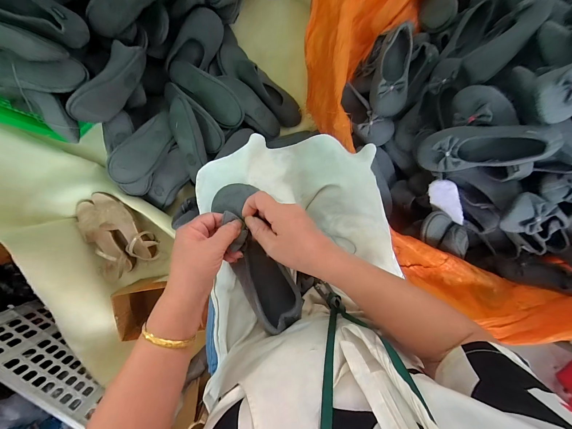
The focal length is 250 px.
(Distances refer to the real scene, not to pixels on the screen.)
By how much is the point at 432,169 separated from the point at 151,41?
2.748ft

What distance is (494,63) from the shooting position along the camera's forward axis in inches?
23.16

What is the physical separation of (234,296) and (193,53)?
705mm

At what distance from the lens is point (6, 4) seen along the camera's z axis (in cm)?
51.9

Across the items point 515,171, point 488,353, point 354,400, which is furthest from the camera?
point 515,171

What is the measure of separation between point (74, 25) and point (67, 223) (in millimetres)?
503

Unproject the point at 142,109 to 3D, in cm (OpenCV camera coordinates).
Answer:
(-44.8, -32.9, 78.5)

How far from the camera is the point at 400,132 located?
72.8cm

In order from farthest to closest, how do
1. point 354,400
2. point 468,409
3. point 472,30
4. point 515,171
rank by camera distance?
point 472,30
point 515,171
point 354,400
point 468,409

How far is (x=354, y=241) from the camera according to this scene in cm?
41.3

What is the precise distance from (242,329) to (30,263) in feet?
2.023

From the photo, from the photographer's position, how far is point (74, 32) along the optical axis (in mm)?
545

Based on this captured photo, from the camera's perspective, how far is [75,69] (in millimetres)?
593

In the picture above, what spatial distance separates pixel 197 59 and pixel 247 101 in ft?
0.591

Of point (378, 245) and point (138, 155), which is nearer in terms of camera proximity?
point (378, 245)

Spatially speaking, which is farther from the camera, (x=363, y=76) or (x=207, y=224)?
(x=363, y=76)

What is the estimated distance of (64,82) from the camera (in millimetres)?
589

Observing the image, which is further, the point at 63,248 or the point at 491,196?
the point at 63,248

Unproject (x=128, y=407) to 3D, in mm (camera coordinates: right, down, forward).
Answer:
(-158, 195, 253)

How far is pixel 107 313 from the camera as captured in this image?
739mm

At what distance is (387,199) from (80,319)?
0.936 m

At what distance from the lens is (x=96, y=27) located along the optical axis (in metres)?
0.596

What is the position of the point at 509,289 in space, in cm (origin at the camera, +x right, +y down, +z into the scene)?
(68.7, 23.1, 77.2)
